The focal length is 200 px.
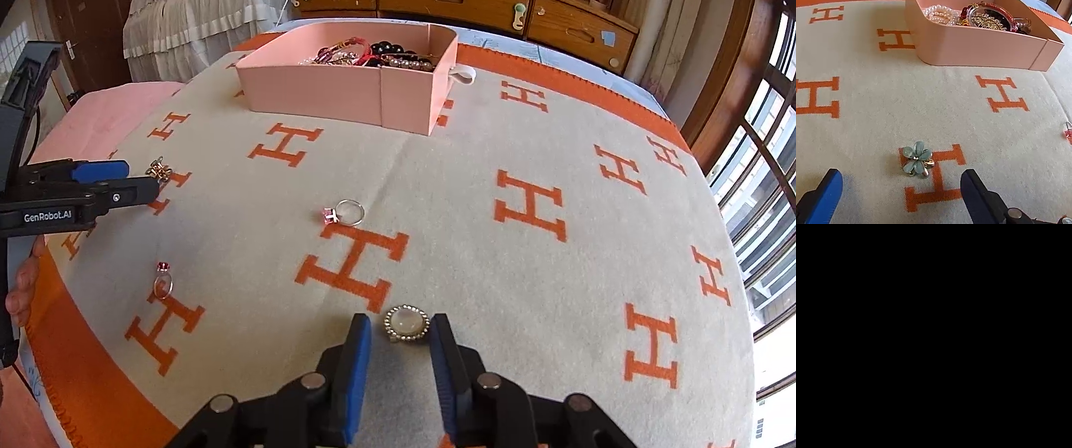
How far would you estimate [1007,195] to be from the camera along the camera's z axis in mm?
132

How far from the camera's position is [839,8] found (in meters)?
0.229

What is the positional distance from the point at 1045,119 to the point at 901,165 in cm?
15.2

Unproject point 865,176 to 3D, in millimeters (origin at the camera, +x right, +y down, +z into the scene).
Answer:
(-44, 42, 118)

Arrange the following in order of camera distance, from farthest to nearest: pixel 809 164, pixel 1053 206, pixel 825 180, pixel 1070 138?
1. pixel 1070 138
2. pixel 1053 206
3. pixel 809 164
4. pixel 825 180

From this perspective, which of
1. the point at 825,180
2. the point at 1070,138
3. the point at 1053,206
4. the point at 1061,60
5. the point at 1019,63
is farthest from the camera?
the point at 1061,60

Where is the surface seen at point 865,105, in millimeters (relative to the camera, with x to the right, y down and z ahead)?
(-53, -5, 149)

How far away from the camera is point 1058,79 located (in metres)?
0.235

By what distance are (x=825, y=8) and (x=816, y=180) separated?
0.238m

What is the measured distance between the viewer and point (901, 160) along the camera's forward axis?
0.131 m

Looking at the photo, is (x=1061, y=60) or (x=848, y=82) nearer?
(x=848, y=82)

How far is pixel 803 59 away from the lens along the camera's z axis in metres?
0.164

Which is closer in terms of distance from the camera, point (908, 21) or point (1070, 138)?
point (1070, 138)

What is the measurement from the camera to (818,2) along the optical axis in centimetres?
23.5

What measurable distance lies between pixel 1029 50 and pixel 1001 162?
0.130 meters

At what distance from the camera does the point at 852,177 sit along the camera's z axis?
116mm

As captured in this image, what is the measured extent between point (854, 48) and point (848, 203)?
0.485 ft

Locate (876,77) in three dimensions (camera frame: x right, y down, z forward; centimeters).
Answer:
(-5.0, -3.0, 16.8)

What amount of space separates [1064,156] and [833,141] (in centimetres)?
20.5

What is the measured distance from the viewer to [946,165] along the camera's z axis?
136mm

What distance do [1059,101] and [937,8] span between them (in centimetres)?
19.8

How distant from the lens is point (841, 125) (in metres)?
0.135

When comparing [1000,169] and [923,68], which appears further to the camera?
[923,68]
